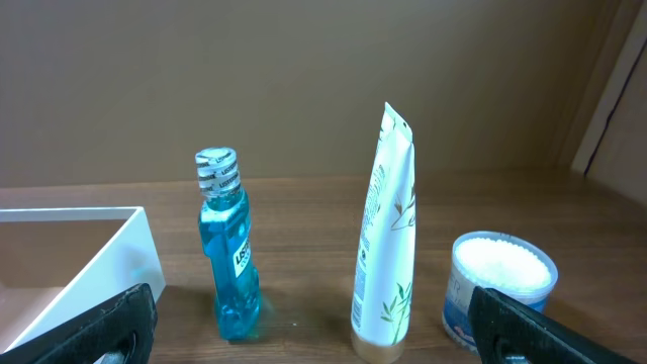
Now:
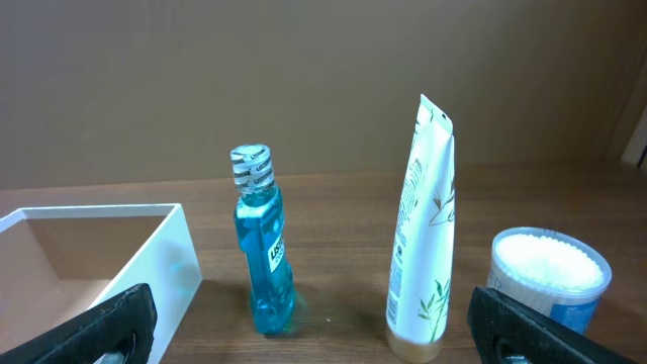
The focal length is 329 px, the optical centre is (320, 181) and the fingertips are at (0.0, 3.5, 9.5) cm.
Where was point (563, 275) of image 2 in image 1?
[516, 276]
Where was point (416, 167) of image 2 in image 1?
[379, 173]
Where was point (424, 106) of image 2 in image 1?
[387, 114]
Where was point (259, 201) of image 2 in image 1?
[224, 205]
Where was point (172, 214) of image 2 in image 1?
[133, 218]
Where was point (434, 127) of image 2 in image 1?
[396, 135]
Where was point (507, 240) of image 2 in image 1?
[467, 243]
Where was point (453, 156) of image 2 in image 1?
[413, 163]
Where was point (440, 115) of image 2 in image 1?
[401, 123]
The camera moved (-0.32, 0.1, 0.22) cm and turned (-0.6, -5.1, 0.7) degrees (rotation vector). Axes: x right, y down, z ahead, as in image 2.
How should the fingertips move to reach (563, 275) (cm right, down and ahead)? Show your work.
In image 1: (516, 276)
Lens distortion: small
Without the rotation = (516, 276) rotated by (0.6, 5.1, -0.7) degrees = (559, 275)
Parallax in x = 559 − 563 = -4 px, too small to triangulate
Estimated depth ≈ 24.4 cm
Right of the camera ≈ 18.3 cm
Down from the camera ≈ 7.1 cm
Offset = (right, down, depth) − fingertips = (18.3, 7.1, 24.4) − (0.0, 3.5, 9.5) = (18.3, 3.6, 14.9) cm
If I closed now, would that point be between the fingertips? no
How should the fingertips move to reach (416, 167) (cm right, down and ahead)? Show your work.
In image 1: (379, 173)
Lens distortion: small
Without the rotation = (379, 173) rotated by (0.6, 5.1, -0.7) degrees = (410, 168)
Parallax in x = 410 − 416 = -6 px, too small to triangulate
Estimated depth ≈ 22.1 cm
Right of the camera = (x − centre x) × depth ÷ focal length = (416 − 320) × 22.1 ÷ 329 = 6.4 cm
Down from the camera = (y − centre y) × depth ÷ focal length = (167 − 181) × 22.1 ÷ 329 = -0.9 cm
Offset = (right, down, depth) − fingertips = (6.4, -0.9, 22.1) − (0.0, 3.5, 9.5) = (6.4, -4.4, 12.6) cm
If I closed now, would that point be between the fingertips? no
